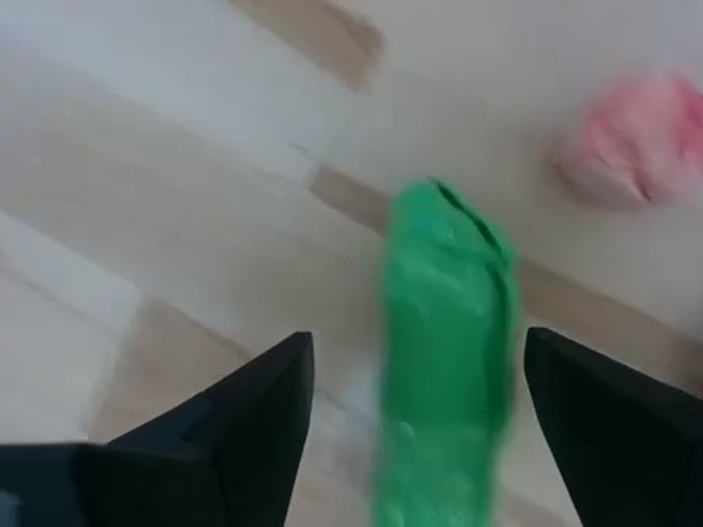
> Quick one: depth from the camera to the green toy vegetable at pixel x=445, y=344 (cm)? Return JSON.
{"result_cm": 9.2}
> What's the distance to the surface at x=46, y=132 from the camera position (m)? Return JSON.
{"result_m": 0.128}
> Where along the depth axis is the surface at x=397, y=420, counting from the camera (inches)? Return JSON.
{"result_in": 3.8}
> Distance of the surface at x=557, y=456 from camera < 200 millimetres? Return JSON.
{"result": true}
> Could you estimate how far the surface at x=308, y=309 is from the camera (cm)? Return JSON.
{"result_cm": 12.4}
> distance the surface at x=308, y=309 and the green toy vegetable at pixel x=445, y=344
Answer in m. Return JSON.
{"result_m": 0.044}
